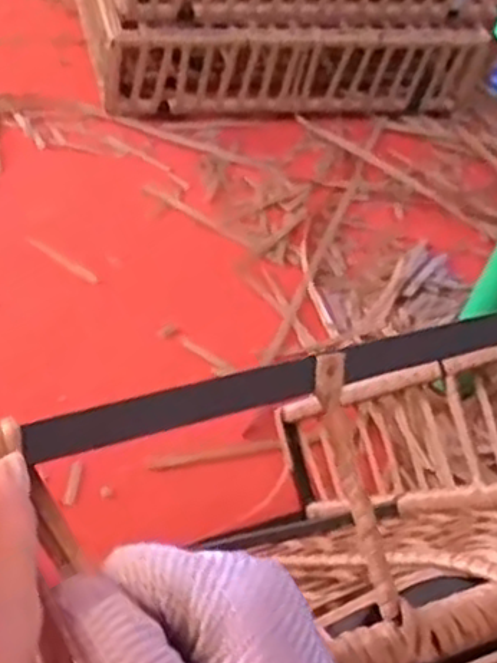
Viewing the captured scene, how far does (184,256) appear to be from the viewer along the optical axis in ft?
4.436

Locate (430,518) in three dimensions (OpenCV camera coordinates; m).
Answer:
(0.160, 0.169, 0.822)

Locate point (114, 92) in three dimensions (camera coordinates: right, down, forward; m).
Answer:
(-0.227, -0.393, 1.528)

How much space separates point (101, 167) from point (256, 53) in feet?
1.051

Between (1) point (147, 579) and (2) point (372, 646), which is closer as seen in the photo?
(1) point (147, 579)

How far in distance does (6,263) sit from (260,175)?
0.444 m

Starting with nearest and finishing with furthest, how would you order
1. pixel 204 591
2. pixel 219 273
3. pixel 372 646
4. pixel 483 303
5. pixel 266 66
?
pixel 204 591, pixel 372 646, pixel 483 303, pixel 219 273, pixel 266 66

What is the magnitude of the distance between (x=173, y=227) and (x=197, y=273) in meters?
0.103

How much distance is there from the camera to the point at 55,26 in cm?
171.6

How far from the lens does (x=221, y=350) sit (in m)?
1.248

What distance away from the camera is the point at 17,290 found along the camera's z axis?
48.70 inches

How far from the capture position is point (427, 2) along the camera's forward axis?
154.8 cm

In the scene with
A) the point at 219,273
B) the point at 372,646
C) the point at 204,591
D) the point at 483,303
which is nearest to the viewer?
the point at 204,591

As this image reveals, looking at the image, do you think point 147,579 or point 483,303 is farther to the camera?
point 483,303

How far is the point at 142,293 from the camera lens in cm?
129.6

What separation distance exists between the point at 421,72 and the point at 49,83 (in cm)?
63.6

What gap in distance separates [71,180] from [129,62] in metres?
0.239

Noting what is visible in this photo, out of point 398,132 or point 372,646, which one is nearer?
point 372,646

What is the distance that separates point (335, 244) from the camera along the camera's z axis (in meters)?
1.425

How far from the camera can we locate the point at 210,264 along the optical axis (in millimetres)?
1349

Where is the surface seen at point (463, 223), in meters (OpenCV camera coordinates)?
(0.329, -0.164, 1.499)

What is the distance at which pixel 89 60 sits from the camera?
1.651 metres

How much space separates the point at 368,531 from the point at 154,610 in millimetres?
121
